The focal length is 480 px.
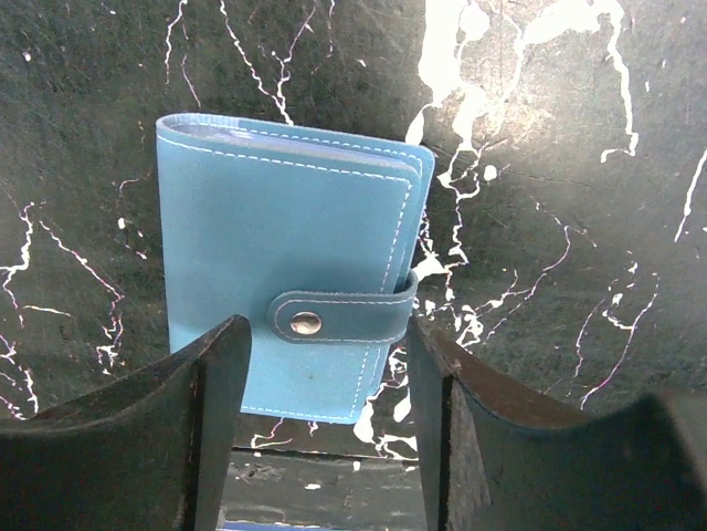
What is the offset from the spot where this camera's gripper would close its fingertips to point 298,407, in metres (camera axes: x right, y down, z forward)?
(-0.011, 0.034, 0.029)

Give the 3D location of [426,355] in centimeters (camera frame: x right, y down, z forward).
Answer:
(1.7, 2.0, 10.9)

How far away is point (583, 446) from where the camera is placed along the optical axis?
43 millimetres

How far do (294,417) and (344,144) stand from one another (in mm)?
105

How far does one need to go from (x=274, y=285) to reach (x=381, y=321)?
0.035m

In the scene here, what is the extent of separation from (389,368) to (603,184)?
0.338 feet

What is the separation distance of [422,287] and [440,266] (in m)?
0.010

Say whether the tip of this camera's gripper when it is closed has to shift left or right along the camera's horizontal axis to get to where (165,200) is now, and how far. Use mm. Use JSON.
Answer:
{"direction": "left", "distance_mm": 44}

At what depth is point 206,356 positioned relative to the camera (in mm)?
105

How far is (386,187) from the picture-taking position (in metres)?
0.130

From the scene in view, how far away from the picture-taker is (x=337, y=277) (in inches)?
5.71

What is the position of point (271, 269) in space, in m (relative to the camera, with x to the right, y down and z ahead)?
(-0.025, 0.001, 0.144)

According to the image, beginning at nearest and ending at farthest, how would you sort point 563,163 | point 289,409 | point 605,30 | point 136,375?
point 136,375 → point 605,30 → point 563,163 → point 289,409

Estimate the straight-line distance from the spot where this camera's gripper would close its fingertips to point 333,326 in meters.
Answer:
0.003

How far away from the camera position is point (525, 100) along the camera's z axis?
0.137m

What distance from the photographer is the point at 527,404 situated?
0.077 m

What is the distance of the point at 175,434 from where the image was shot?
0.264 feet

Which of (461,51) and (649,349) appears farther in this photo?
(649,349)

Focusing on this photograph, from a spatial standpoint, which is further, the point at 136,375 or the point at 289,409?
the point at 289,409

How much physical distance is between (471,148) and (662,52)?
0.056m

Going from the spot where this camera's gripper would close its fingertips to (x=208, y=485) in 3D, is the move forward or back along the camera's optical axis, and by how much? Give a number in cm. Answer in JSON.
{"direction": "back", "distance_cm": 5.0}

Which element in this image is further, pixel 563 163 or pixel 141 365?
pixel 141 365

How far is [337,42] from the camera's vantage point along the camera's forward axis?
129 millimetres

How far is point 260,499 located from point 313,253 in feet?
0.552

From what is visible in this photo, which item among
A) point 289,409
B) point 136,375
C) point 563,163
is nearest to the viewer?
point 136,375

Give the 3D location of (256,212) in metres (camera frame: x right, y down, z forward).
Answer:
(-0.027, -0.015, 0.133)

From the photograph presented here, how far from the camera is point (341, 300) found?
147mm
